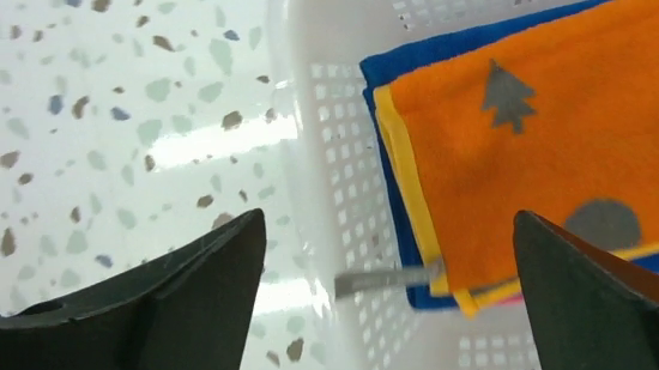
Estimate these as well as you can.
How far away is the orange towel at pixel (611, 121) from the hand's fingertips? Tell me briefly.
The gap is 5.8 inches.
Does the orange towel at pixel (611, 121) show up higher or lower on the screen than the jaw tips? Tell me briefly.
The orange towel at pixel (611, 121) is higher in the shot.
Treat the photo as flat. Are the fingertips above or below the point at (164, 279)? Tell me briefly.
In the photo, the fingertips are above the point at (164, 279).
